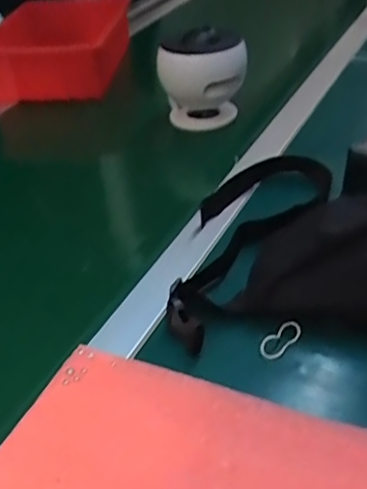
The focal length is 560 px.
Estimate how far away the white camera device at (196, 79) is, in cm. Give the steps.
Edges: (201, 27), (201, 131)
Actual span ≈ 15.0 cm
Span in the image = 131 - 27 = 104 px
Distance from the camera = focal length * actual span / span in the image = 560 * 15.0 / 104 = 80.8 cm
